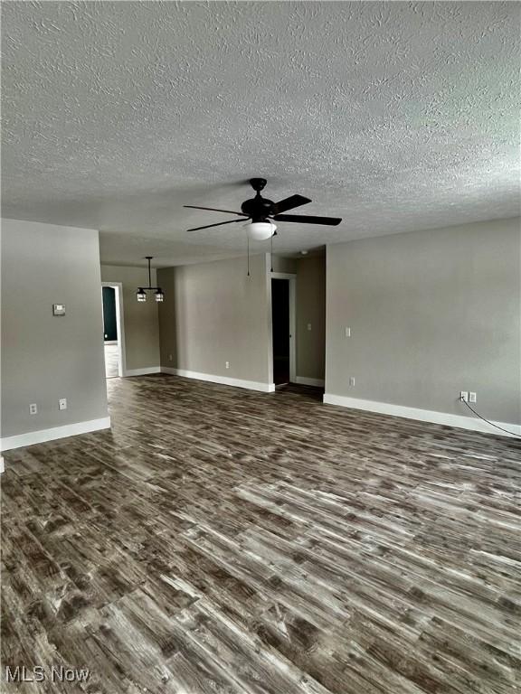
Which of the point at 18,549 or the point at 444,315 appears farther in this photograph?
the point at 444,315

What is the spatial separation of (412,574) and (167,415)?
4108mm

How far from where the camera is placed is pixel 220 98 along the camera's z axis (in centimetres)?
185

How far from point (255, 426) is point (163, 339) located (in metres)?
5.13

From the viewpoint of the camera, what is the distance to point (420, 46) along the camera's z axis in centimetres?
152

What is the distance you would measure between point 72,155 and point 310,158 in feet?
5.16

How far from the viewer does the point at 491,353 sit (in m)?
4.56

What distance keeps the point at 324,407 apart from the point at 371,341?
1255 mm

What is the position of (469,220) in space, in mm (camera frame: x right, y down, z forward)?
(2459, -1482, 4477)

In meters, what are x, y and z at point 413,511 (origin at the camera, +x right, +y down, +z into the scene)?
(1.15, 1.23, 2.86)

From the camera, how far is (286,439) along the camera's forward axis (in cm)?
450

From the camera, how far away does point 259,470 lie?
143 inches

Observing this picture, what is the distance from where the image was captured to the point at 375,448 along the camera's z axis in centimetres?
414

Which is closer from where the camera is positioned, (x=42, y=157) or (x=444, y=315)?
(x=42, y=157)

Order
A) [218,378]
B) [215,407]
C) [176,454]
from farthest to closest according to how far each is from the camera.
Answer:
[218,378]
[215,407]
[176,454]

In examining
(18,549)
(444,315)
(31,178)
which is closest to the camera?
(18,549)

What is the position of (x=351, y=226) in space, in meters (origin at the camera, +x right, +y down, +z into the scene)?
(1.12, -1.49, 4.71)

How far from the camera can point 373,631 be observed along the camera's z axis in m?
1.80

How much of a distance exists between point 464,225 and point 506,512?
131 inches

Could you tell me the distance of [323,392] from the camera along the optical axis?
6969 millimetres

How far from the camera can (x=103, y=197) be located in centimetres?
337

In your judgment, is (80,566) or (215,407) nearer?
(80,566)

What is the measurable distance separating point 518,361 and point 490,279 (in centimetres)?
101
